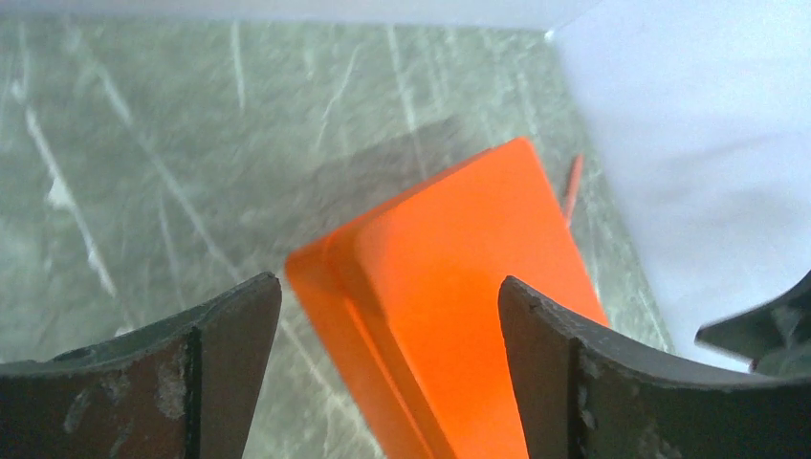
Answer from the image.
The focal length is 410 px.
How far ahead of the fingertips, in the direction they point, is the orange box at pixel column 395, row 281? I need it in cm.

About 3.1 cm.

